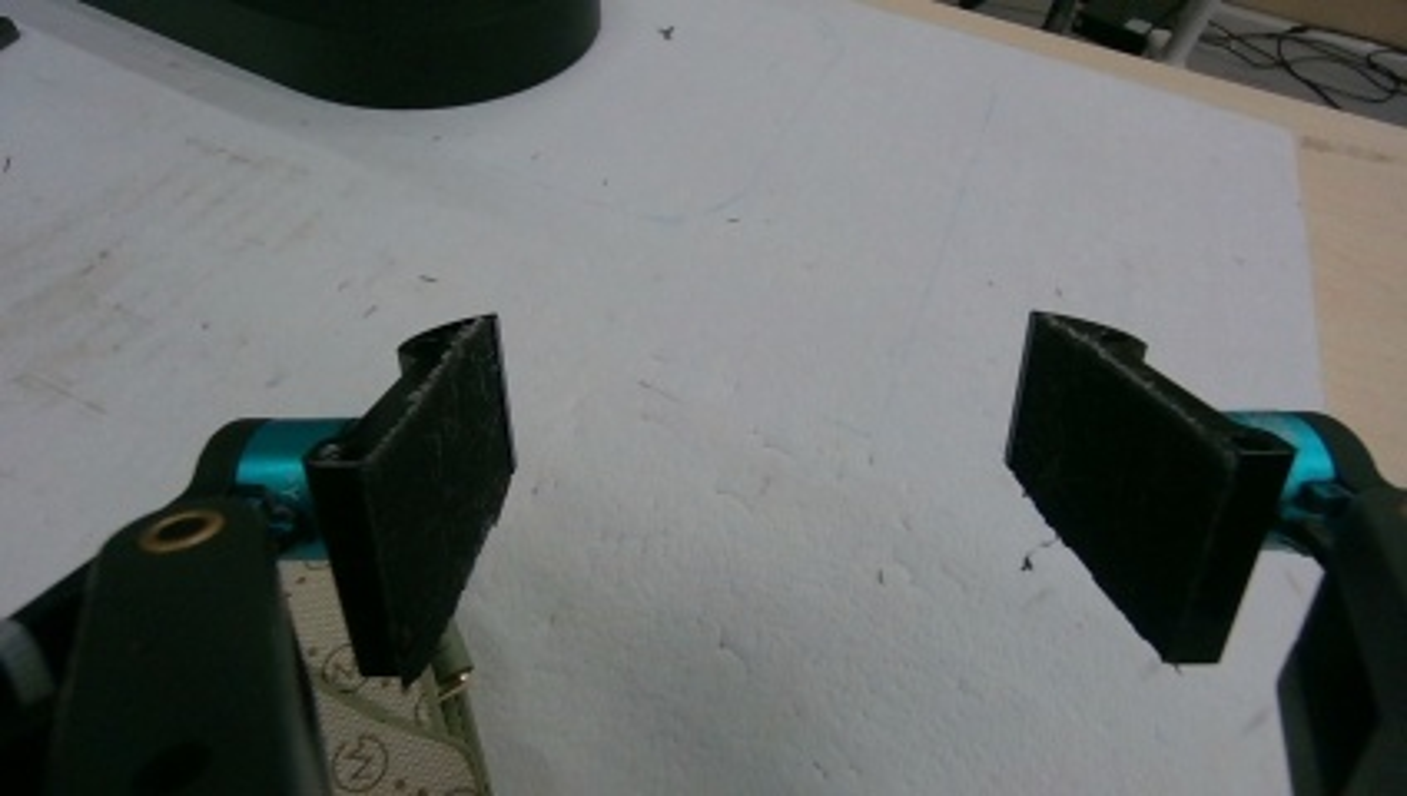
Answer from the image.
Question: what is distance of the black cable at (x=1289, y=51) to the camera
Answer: The black cable at (x=1289, y=51) sits 1.846 metres from the camera.

